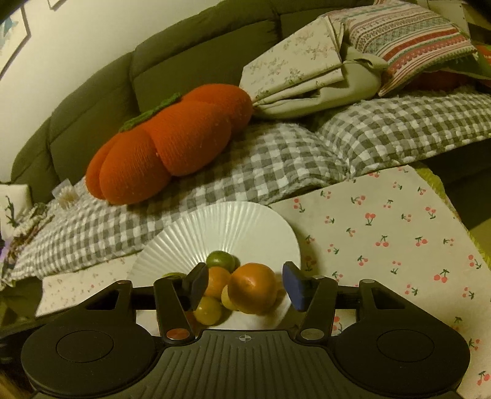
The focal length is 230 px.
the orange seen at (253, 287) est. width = 40 mm
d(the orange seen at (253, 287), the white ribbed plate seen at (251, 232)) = 99 mm
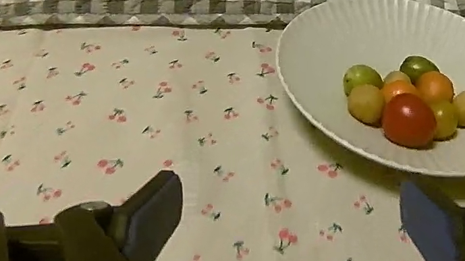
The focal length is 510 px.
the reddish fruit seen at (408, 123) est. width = 38 mm
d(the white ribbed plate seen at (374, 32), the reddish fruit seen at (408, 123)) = 132 mm
